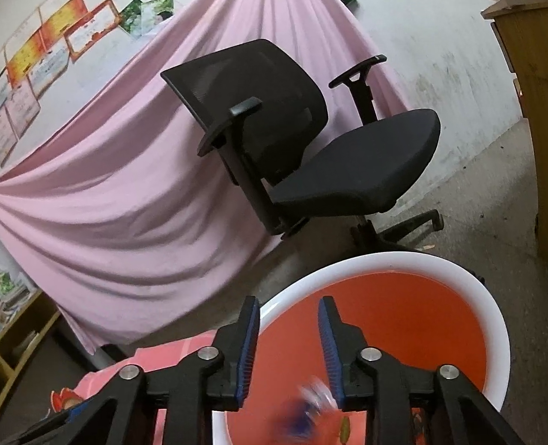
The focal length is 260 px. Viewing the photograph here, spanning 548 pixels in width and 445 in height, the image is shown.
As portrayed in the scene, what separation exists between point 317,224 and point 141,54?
3.321 ft

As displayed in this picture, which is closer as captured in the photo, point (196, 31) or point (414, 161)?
point (414, 161)

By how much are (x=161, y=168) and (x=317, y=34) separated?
0.791 metres

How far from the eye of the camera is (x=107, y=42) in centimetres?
74.4

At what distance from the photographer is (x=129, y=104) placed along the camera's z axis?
0.816 metres

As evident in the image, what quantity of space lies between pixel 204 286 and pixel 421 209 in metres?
1.007

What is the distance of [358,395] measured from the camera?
0.059 m

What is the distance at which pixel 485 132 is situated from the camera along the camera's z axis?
113.2 centimetres

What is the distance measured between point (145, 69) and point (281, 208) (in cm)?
77.9

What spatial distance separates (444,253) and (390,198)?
1.928 feet

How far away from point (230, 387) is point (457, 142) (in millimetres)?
1528

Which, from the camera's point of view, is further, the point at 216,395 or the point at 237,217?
the point at 237,217

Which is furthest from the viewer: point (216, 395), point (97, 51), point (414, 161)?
point (97, 51)

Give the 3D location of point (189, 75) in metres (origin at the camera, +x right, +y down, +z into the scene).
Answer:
(-0.252, -0.433, 0.660)

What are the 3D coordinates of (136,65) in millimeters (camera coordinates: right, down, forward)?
(-519, -596, 762)

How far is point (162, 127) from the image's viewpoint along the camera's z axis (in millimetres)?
879

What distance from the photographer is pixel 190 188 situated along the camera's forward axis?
918 millimetres

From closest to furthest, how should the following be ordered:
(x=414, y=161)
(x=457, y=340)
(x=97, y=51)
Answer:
(x=457, y=340)
(x=414, y=161)
(x=97, y=51)

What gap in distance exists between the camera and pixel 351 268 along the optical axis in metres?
0.299

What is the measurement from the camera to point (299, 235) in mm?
1114

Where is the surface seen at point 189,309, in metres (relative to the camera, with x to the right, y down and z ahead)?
(-0.352, 0.354, 1.002)

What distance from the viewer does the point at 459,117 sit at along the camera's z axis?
1.080 meters

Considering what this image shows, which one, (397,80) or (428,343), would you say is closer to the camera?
(428,343)
